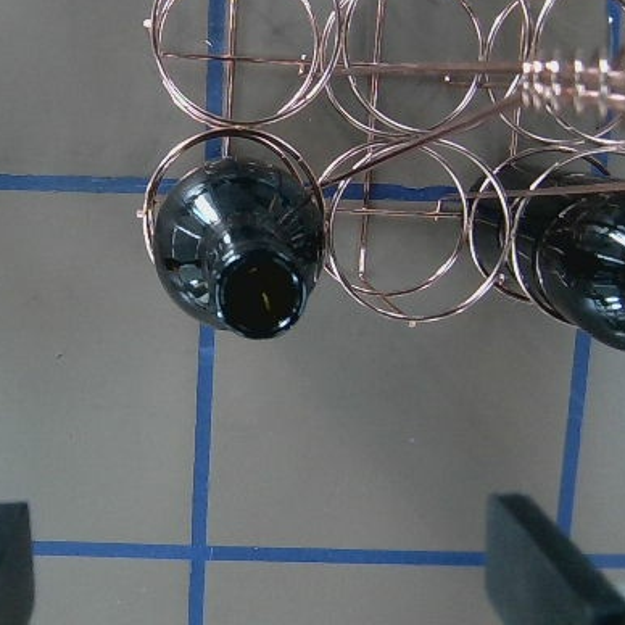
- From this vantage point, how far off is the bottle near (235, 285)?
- Around 20.6 cm.
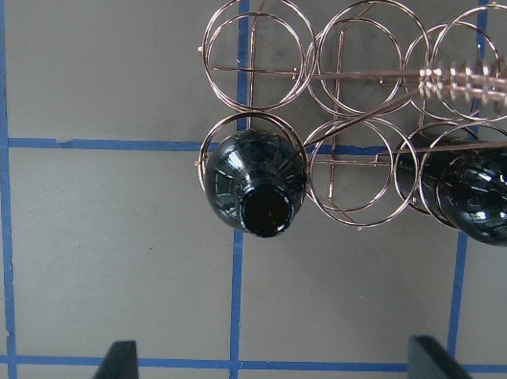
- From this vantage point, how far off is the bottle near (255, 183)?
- Around 21.0 cm.
